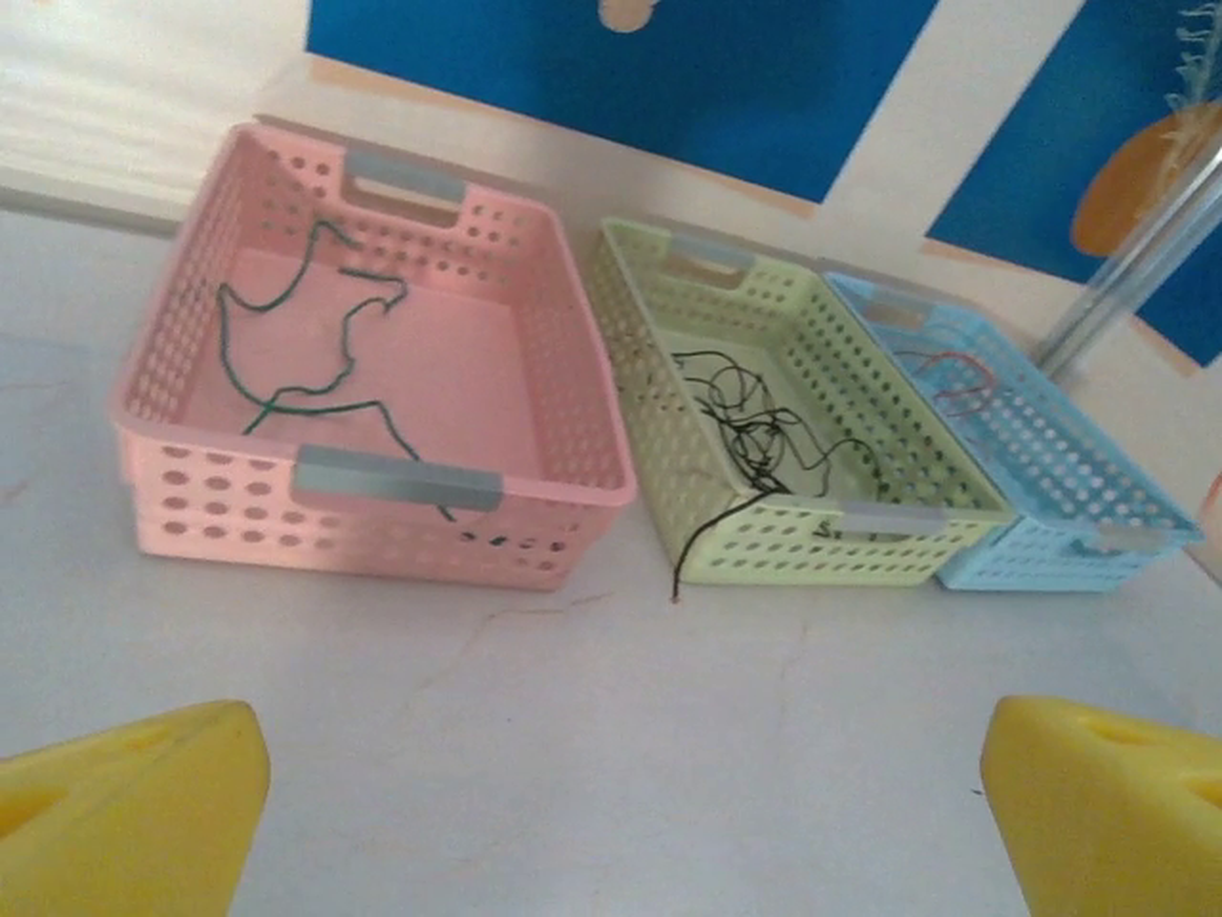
Q: For my lab report, what is the width of the green basket at pixel column 669, row 291?
A: 298 millimetres wide.
Q: need distance the green basket at pixel column 669, row 291 to the light blue perforated plastic basket at pixel column 1058, row 486
A: It's about 373 millimetres.
Q: Which one's nearer, the green basket at pixel column 669, row 291 or the pink basket at pixel column 489, row 373?
A: The closer one is the pink basket.
